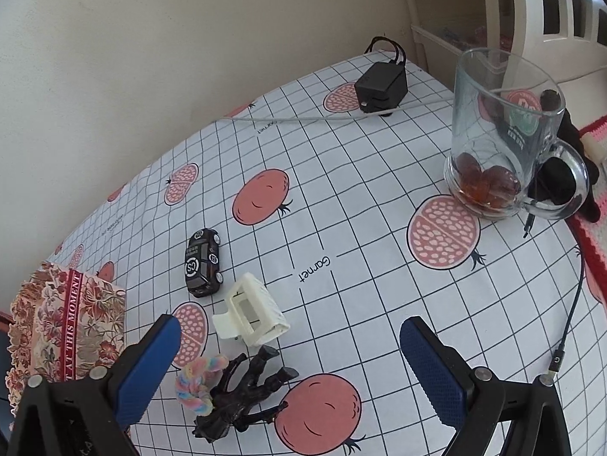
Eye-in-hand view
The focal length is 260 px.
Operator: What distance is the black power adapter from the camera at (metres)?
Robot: 0.237 m
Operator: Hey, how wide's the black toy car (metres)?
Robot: 0.034 m
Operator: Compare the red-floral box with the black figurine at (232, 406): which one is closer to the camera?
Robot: The black figurine
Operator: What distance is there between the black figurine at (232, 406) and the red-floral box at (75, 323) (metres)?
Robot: 0.206 m
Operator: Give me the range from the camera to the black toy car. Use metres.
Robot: 0.232 m
